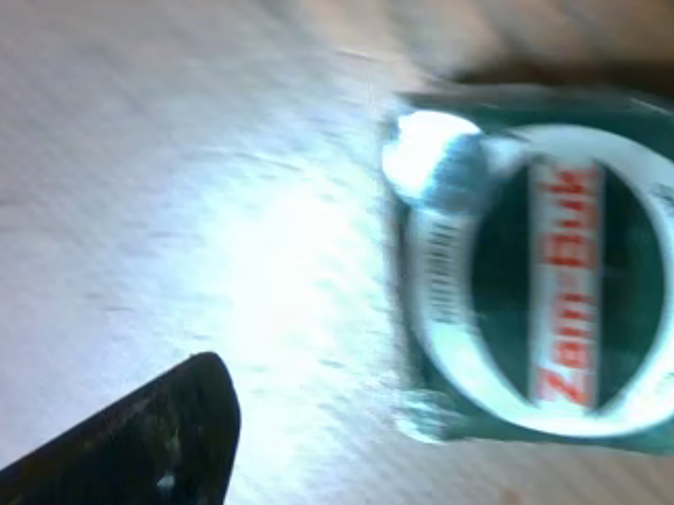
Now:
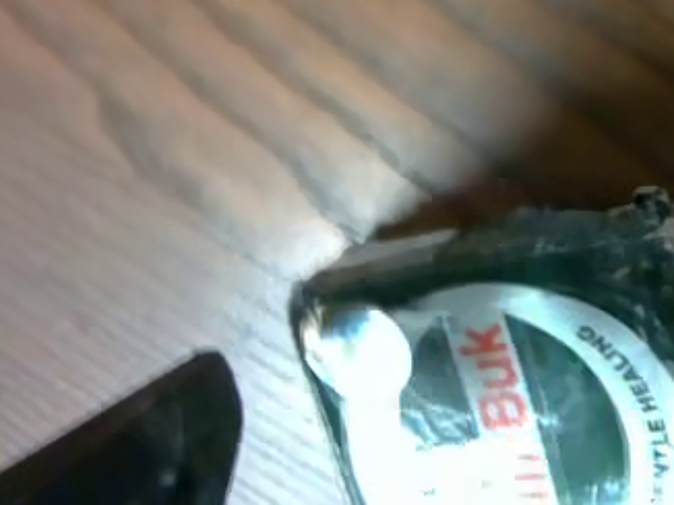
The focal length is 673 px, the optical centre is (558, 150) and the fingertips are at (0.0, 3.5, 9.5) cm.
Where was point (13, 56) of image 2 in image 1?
out of view
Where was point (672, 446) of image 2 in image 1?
out of view
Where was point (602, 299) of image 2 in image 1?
out of view
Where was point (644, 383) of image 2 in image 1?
out of view
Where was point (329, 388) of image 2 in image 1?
[404, 198]
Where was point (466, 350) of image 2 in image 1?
[548, 187]
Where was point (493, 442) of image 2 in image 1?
[548, 276]
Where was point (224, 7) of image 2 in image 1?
out of view
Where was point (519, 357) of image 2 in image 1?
[598, 202]
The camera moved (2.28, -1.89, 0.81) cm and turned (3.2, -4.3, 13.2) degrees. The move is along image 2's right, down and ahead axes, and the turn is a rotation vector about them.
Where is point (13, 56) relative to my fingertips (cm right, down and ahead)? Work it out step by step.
In image 1: out of view, so can't triangulate
Estimated depth ≈ 14.0 cm
Right of the camera ≈ -11.5 cm
Down from the camera ≈ -2.0 cm
Offset = (right, down, depth) − fingertips = (-11.5, -2.0, 14.0) − (0.0, 3.5, 9.5) = (-11.5, -5.5, 4.5) cm
Would closing now pinch that exact spot? no
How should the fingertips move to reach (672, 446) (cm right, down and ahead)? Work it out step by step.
In image 1: out of view, so can't triangulate
Estimated depth ≈ 9.9 cm
Right of the camera = (x − centre x) × depth ÷ focal length = (672 − 558) × 9.9 ÷ 673 = 1.7 cm
Down from the camera = (y − centre y) × depth ÷ focal length = (446 − 150) × 9.9 ÷ 673 = 4.4 cm
Offset = (right, down, depth) − fingertips = (1.7, 4.4, 9.9) − (0.0, 3.5, 9.5) = (1.7, 0.9, 0.4) cm
Would closing now pinch that exact spot? yes
